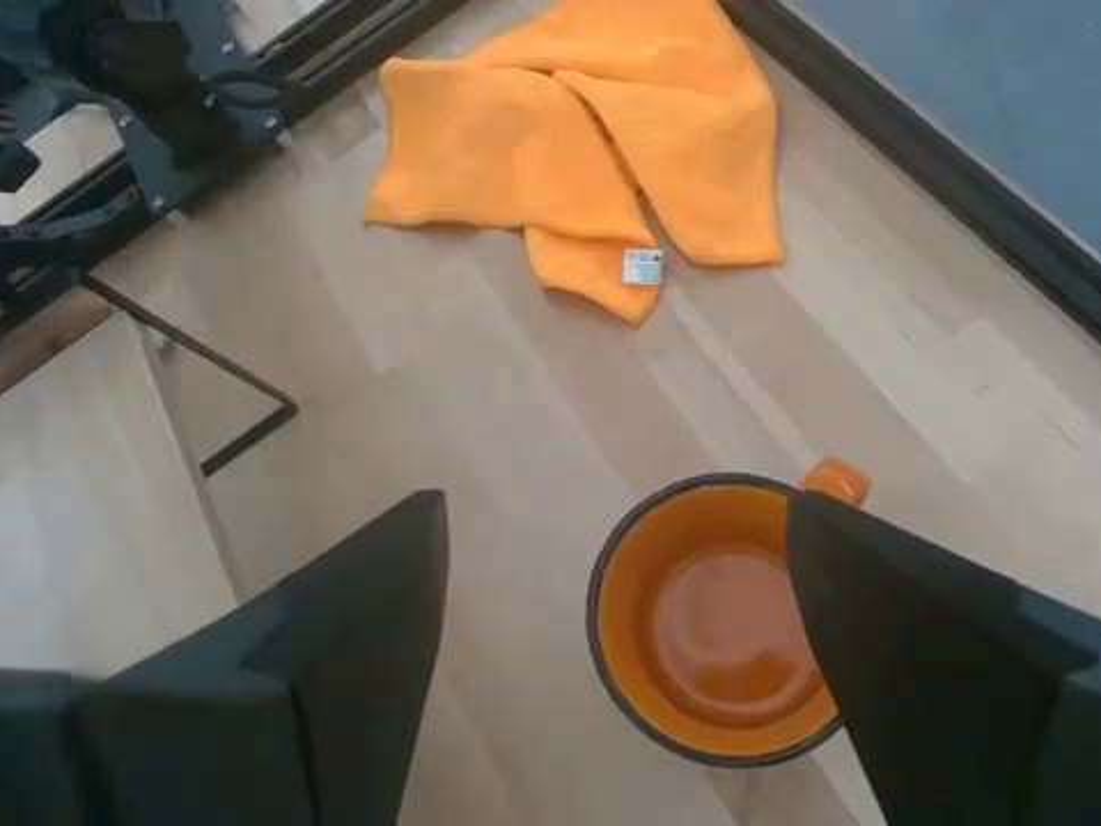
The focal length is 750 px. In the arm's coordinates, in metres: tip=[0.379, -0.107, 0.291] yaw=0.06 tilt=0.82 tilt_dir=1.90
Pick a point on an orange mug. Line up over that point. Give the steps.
Orange mug: at (714, 625)
Where the gripper would land: (737, 682)
Offset right in the image ≈ -0.008 m
Offset up in the image ≈ 0.027 m
Image right, in the arm's axes = (cos(yaw), sin(yaw)) = (cos(0.06), sin(0.06)) = (0.998, 0.060)
Image up, in the arm's axes = (-sin(yaw), cos(yaw)) = (-0.060, 0.998)
Move = offset right × image right + offset up × image up = -0.008 × (0.998, 0.060) + 0.027 × (-0.060, 0.998) = (-0.010, 0.026) m
New position = tip + move = (0.379, -0.107) + (-0.010, 0.026) = (0.369, -0.081) m
Distance to move = √((-0.010)² + 0.026²) = 0.028 m
Lined up before moving (within 0.02 m)? 0.028 ≥ 0.02, so no
